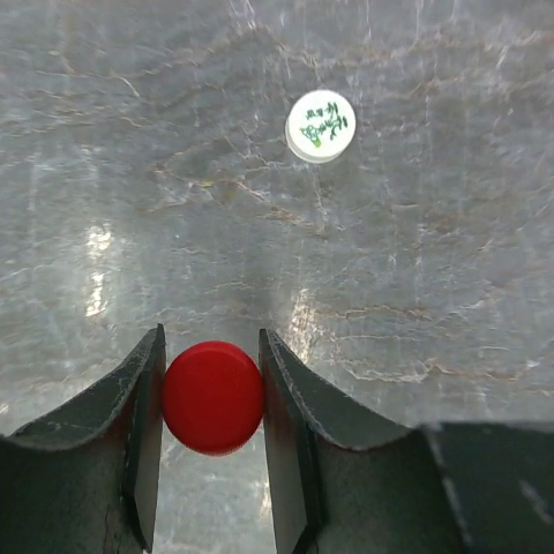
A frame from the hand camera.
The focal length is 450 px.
If the white cap at (321, 121) tows the red cap at (214, 383) behind it, which way is the pair heading in the image, right or left?
a: right
b: left
a
Which way would a fan aimed from the white cap at (321, 121) at the red cap at (214, 383) push the air, right or left as seen by the camera?
a: left
b: right
a
